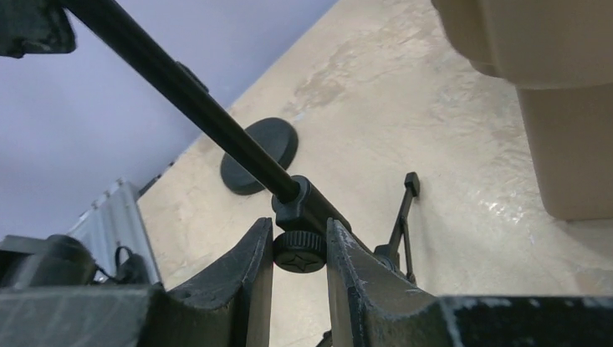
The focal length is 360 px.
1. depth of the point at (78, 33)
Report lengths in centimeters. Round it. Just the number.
49
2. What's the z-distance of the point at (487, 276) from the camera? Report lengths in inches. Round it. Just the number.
10
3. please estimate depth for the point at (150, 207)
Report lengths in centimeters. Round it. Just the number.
53
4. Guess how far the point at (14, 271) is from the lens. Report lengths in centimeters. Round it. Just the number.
29
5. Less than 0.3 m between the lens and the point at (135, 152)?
no
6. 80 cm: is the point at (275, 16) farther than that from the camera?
no
